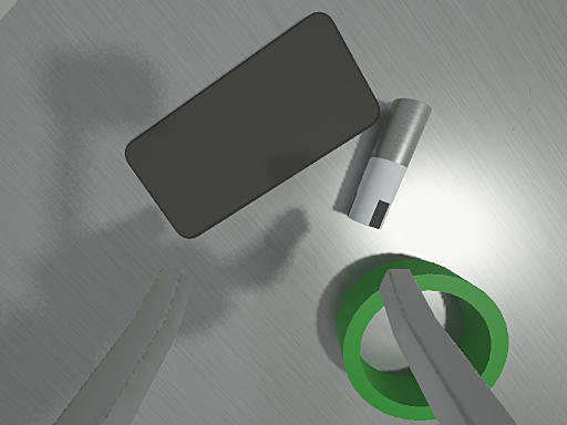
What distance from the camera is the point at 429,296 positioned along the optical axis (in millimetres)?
171

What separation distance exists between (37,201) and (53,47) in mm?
95

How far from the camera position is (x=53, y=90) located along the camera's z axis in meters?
0.15

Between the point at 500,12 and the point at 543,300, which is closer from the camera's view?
the point at 500,12

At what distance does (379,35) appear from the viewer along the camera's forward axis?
0.15 m

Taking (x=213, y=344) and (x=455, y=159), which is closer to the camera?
(x=455, y=159)

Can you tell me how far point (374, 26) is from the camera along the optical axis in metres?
0.14

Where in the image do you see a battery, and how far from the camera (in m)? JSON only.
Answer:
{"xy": [389, 162], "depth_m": 0.137}

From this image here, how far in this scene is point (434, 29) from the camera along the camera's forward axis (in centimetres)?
14.5

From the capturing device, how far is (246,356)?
182 millimetres

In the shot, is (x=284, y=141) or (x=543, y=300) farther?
(x=543, y=300)

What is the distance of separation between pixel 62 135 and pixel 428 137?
0.22 metres

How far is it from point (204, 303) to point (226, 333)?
0.03 m

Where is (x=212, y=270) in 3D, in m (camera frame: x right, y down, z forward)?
(-0.048, 0.039, 0.172)

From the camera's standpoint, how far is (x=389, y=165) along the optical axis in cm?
13.7

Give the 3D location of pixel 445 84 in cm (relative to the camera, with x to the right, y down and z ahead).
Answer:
(9.4, -7.4, 14.9)

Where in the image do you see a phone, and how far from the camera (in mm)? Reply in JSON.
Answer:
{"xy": [255, 127], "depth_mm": 148}

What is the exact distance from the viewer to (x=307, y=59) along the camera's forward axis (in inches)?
5.57

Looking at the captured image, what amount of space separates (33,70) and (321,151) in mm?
179
